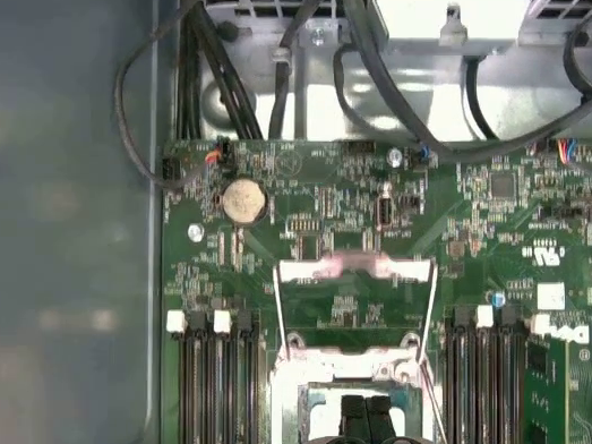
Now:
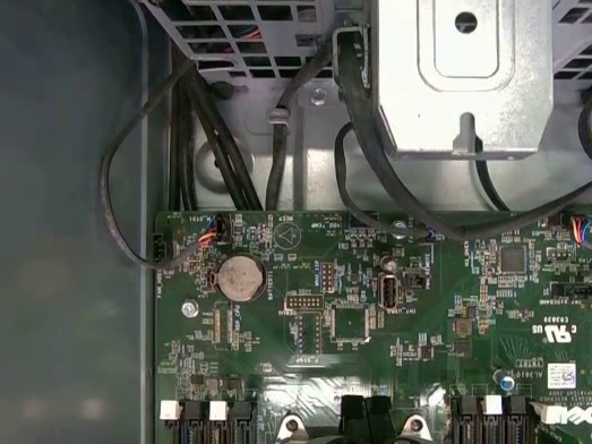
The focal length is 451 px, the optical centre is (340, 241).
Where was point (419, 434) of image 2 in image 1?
[415, 352]
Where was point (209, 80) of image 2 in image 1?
[216, 21]
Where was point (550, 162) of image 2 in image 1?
[538, 98]
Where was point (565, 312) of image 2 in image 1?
[553, 235]
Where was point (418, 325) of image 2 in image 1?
[413, 248]
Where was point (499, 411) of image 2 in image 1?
[491, 323]
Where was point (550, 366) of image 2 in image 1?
[540, 287]
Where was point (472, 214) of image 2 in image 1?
[464, 143]
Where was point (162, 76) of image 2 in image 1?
[171, 11]
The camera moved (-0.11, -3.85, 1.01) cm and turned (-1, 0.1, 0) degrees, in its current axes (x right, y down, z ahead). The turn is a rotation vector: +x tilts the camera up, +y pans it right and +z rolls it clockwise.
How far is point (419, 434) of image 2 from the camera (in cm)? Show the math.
Same point in image 1: (415, 352)
Lens distortion: small
With the camera's turn undone = (415, 352) rotated by (1, -0.1, 0) degrees = (414, 344)
Disparity in y = 344 − 434 = -90 px
Pixels from centre = 344 − 241 = 103 px
Depth = (focal length × move down − pixels from centre × move ahead) / disparity = (451 × (-3.85) − 103 × 1.01) / (-90) = (-1736.35 − 104.03) / (-90) = -1840.38 / (-90) = 20.4 cm
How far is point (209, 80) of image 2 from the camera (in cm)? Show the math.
Same point in image 1: (216, 21)
Lens distortion: small
With the camera's turn undone = (216, 21) rotated by (1, -0.1, 0) degrees = (214, 11)
Disparity in y = 11 − 80 = -69 px
Pixels from centre = 11 − 241 = -230 px
Depth = (focal length × move down − pixels from centre × move ahead) / disparity = (451 × (-3.85) − (-230) × 1.01) / (-69) = (-1736.35 − (-232.3)) / (-69) = -1504.05 / (-69) = 21.8 cm
